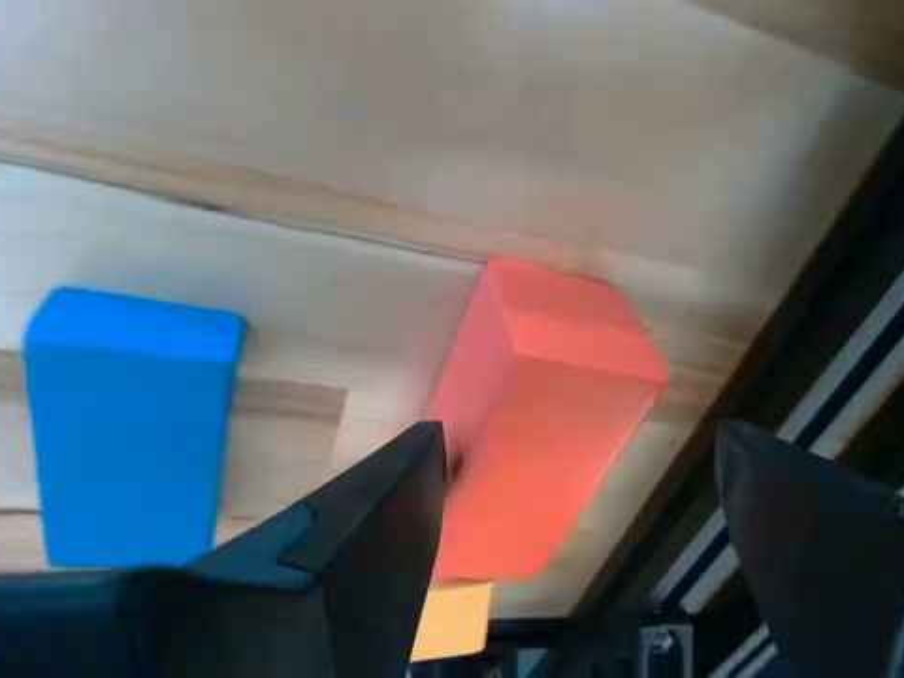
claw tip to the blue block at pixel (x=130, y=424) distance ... 8 cm
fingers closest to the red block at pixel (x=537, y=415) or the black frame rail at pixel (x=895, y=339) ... the red block
